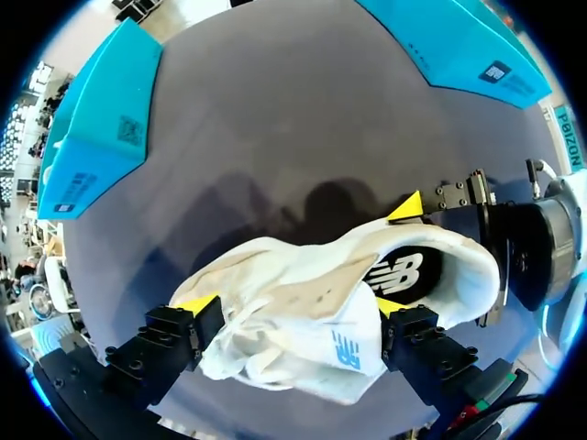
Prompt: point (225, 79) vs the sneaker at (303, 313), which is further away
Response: point (225, 79)

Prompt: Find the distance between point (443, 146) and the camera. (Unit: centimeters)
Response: 16.2 cm

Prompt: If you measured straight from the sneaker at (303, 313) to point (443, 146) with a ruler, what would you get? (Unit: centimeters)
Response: 23.2 cm

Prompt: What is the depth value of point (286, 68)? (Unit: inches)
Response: 7.1 in

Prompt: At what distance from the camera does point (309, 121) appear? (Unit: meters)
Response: 0.182 m

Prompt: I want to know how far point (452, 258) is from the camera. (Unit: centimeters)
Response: 11.0 cm

